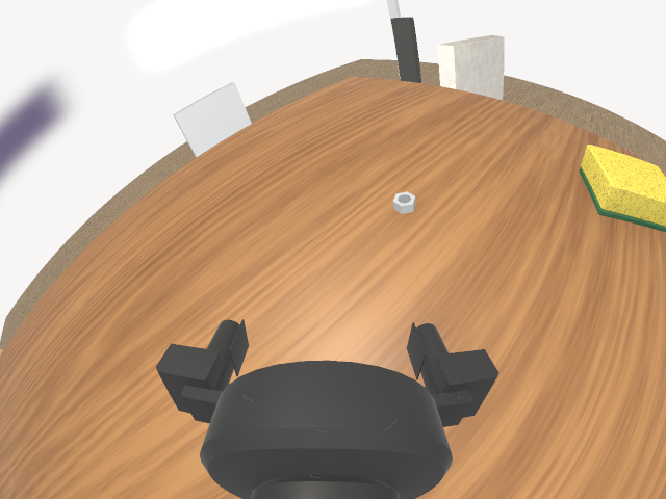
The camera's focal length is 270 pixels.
At what distance from the camera does the nut at 404,207 appear, in millimeters? Roughly is fine.
201 mm
the depth at the sponge at 620,187, in millimeters? Roughly is fine.
127 mm
Give me the range from the camera to the spot at 425,259. Give it in millimeters. Roughly is fine.
175 mm
how far away is the spot at 508,251 from the camera in this shot
Give it in millimeters. Roughly is fine.
161 mm
At what distance from the camera does the spot at 405,211 appear, in millimeters? Roughly is fine.
205 mm
Length of the straight line joining the spot at 171,250 and the spot at 425,259, in millimeters? Roughly is fine.
242 mm
Where along the depth axis is the spot at 619,245, counting from the camera, in millimeters? Roughly is fine.
132 mm
